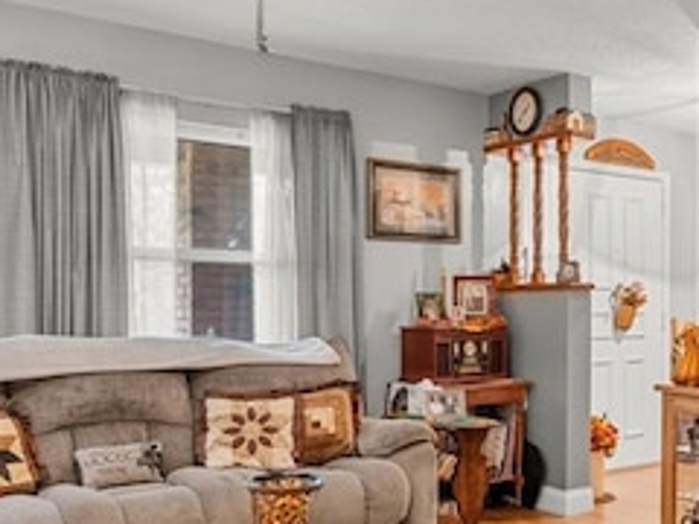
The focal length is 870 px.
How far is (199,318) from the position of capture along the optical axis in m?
4.71

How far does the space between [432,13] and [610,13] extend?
0.80 m

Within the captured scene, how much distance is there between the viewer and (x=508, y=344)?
5.16 m

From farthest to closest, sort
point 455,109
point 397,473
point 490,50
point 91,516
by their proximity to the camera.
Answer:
point 455,109, point 490,50, point 397,473, point 91,516

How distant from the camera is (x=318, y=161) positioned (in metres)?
4.90

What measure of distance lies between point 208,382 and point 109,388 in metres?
0.42

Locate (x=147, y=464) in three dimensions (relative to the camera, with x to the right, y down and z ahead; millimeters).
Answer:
(-782, 826, 3679)

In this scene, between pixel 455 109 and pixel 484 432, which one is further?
pixel 455 109

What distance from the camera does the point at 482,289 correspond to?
5090mm

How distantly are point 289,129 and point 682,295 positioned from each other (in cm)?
339

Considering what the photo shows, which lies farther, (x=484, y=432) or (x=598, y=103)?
(x=598, y=103)

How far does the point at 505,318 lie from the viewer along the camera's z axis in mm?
5168

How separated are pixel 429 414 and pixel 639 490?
1781mm

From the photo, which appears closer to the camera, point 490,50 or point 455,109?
point 490,50

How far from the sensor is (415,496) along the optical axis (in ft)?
12.6

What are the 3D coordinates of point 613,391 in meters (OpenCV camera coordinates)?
(1.87, 0.92, 5.86)

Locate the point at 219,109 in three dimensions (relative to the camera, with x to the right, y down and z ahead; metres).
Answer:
(-0.63, -0.78, 4.81)

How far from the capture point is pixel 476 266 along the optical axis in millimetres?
5428

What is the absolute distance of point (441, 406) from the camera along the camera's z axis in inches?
178

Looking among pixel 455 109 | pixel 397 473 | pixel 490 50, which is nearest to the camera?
pixel 397 473

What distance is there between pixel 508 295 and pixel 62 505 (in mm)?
2826

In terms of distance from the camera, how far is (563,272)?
4.77 meters

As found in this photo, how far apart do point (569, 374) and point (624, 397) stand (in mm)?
1422
